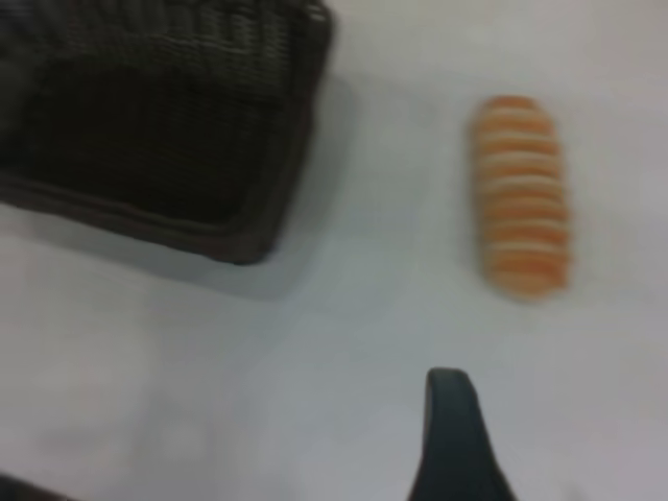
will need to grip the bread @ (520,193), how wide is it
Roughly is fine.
Approx. 57 millimetres.
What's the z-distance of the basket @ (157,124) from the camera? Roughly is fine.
Approx. 508 millimetres.
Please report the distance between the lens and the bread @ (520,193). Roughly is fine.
Approx. 416 millimetres.
